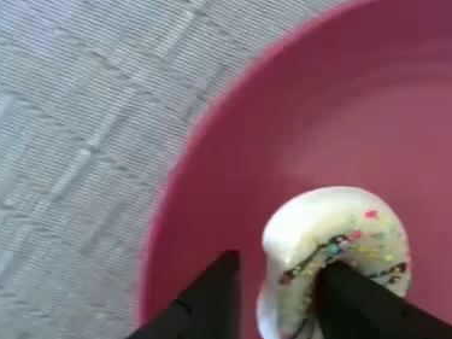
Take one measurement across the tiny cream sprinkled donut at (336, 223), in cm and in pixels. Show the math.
Actual size ≈ 4.6 cm
Edges: (258, 323), (390, 209)
Size in the image = √((390 - 258)² + (323 - 209)²) = 174 px
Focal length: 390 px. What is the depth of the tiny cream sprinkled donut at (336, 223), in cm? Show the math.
Distance from the camera = focal length · actual size / size in the image = 390 · 4.6 / 174 = 10.3 cm
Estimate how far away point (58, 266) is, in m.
0.128
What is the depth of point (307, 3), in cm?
12.8
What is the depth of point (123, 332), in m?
0.134
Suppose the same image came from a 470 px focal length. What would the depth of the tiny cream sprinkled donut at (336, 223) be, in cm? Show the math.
Distance from the camera = focal length · actual size / size in the image = 470 · 4.6 / 174 = 12.4 cm
